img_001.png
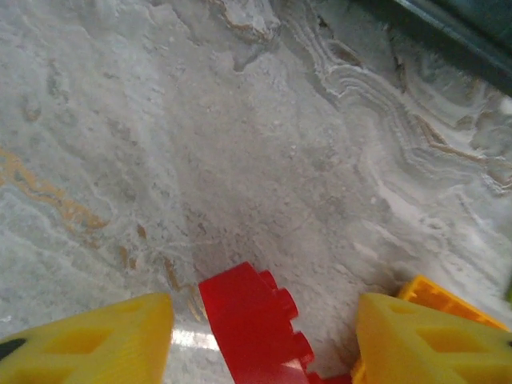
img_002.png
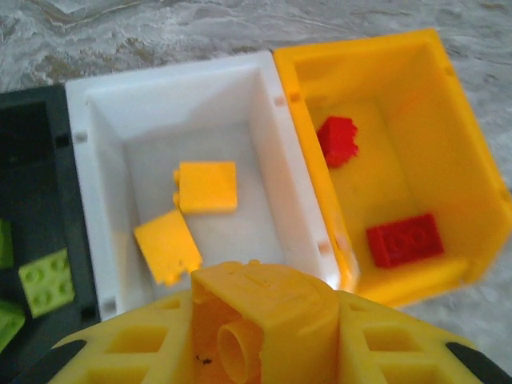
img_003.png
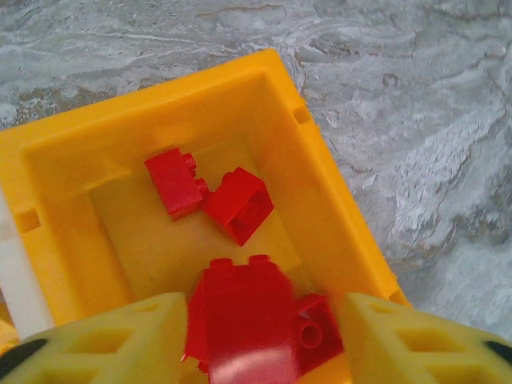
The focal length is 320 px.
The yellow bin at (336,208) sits 13.3 centimeters from the camera.
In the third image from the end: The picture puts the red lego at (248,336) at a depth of 8.4 centimeters.
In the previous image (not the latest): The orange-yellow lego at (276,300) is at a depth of 6.6 centimeters.
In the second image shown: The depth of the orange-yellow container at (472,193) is 20.7 centimeters.
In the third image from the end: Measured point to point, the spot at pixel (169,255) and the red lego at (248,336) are 3.9 centimeters apart.
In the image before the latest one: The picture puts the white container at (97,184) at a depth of 16.2 centimeters.
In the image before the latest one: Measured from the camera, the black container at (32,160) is 22.5 centimeters away.
